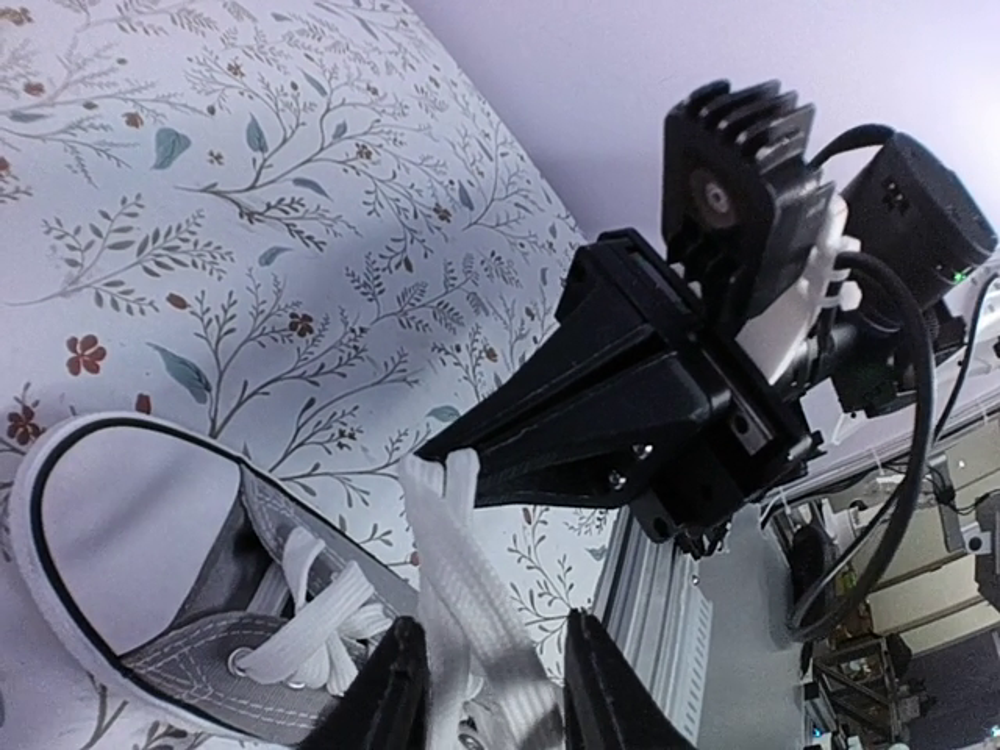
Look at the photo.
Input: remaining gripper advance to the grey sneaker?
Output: 17 mm.
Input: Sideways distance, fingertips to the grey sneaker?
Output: 79 mm to the left.
